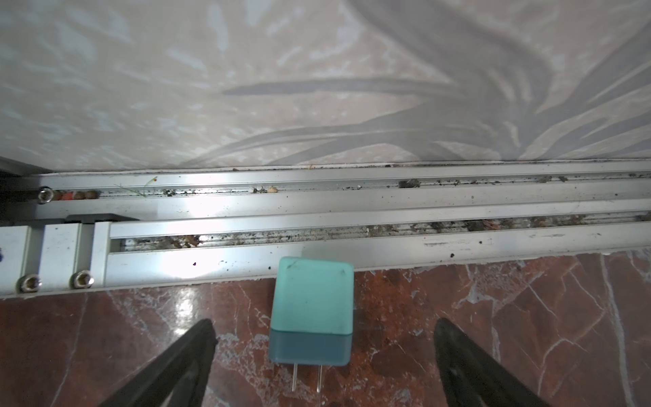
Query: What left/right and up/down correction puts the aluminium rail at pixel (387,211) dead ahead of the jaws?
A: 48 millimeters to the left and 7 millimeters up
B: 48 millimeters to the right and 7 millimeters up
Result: B
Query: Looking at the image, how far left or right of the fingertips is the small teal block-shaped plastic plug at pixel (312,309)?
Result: 5 millimeters to the left
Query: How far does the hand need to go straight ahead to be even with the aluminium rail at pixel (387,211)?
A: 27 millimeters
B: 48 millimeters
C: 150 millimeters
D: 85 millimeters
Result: D
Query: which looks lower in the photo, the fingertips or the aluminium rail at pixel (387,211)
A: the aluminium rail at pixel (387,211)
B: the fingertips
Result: B
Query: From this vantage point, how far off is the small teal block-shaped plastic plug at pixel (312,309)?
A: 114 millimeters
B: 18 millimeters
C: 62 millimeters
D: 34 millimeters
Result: A
